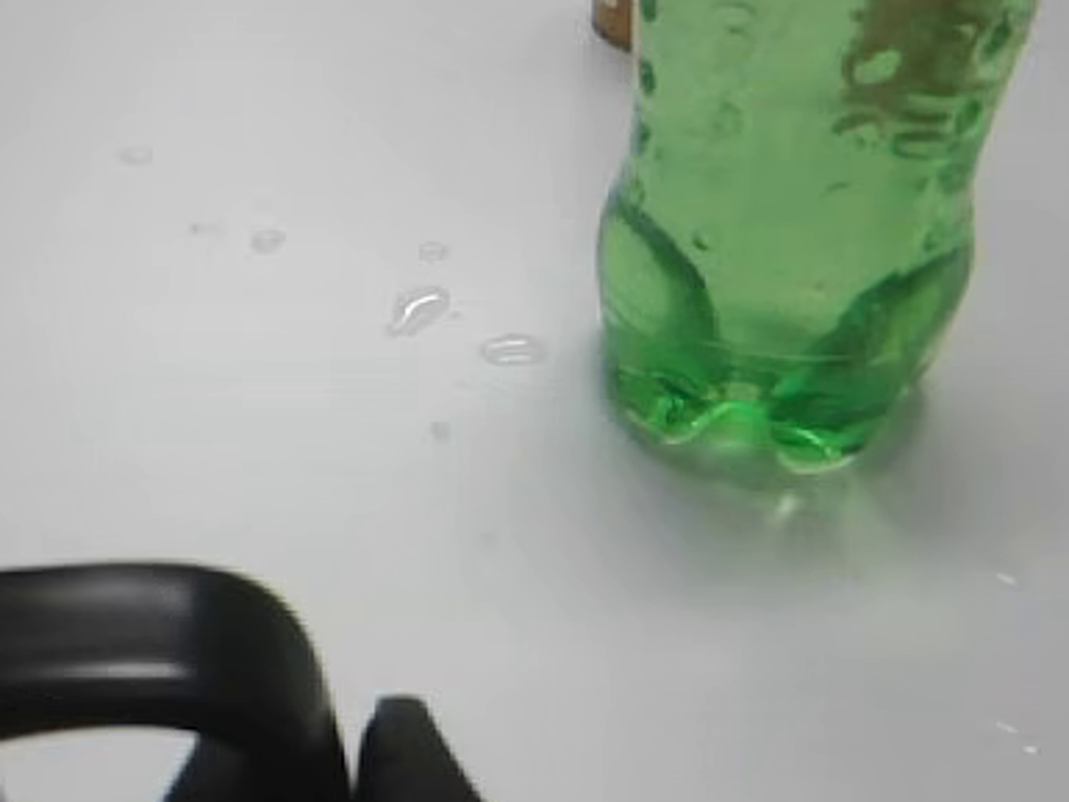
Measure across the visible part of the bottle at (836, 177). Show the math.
Real size ≈ 5.2 cm
Edges: (633, 151), (969, 195)
Size in the image = √((969 - 633)² + (195 - 151)²) = 339 px
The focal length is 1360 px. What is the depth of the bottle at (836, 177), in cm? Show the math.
Depth = focal length × real size / size in the image = 1360 × 5.2 / 339 = 20.9 cm
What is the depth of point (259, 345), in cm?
28.5
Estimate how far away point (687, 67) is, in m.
0.20
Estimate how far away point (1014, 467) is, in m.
0.24
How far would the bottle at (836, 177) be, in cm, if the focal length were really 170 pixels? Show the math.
Depth = focal length × real size / size in the image = 170 × 5.2 / 339 = 2.6 cm
